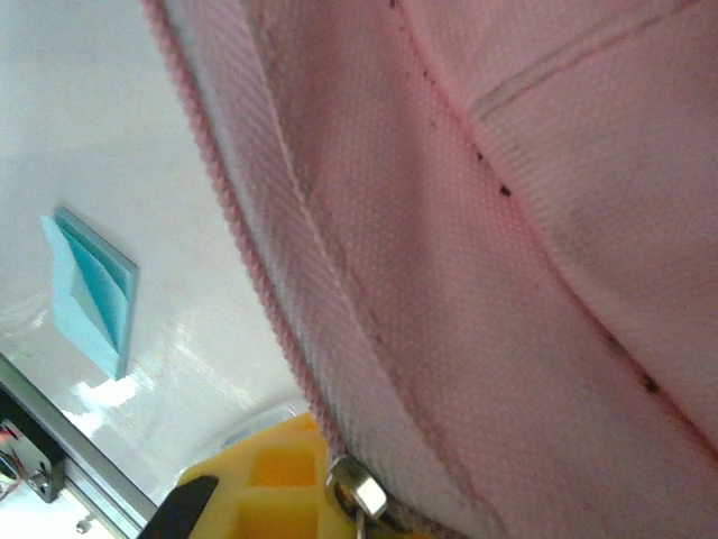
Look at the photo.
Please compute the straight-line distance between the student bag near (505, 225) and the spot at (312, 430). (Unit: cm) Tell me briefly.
Looks like 5.8 cm.

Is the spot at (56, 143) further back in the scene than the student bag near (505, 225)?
Yes.

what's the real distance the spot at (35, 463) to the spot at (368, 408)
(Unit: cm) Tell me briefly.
Somewhere around 36.0 cm.

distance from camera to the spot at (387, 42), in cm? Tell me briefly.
9.4 cm.

